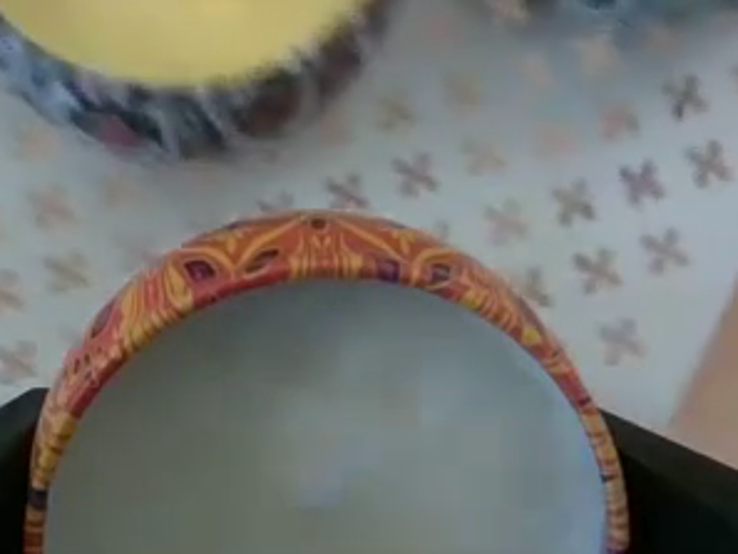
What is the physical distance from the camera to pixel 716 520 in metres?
0.077

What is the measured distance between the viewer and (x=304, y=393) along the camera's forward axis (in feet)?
0.273

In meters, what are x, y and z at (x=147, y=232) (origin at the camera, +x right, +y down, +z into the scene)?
(-0.035, -0.007, 0.121)

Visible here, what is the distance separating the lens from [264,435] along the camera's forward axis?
0.276ft

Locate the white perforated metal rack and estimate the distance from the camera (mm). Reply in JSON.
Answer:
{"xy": [595, 204], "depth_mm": 133}

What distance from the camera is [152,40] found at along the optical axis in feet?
0.312

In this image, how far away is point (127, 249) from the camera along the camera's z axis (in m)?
0.121

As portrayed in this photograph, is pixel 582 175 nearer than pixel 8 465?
No

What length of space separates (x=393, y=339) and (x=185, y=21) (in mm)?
48

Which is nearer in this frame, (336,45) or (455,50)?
(336,45)

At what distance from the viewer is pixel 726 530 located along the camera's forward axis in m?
0.075

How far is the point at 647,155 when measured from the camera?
0.444 feet

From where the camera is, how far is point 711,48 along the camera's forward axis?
0.456 ft

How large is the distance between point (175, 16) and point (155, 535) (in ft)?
0.204

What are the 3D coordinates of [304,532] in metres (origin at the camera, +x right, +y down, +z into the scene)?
(-0.007, 0.028, 0.087)

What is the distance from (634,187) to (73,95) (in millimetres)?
87

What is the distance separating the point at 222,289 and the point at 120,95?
32 millimetres
